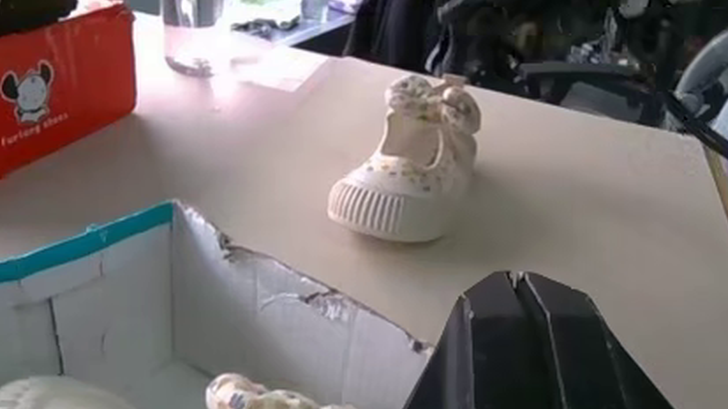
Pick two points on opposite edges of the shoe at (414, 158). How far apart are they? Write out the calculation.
Actual size ≈ 6.9 cm
Endpoints: (381, 142), (468, 185)
Apparent size = sqrt((468 - 381)^2 + (185 - 142)^2) = 97 px
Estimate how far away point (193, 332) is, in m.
0.323
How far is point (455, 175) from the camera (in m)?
0.494
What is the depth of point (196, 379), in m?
0.329
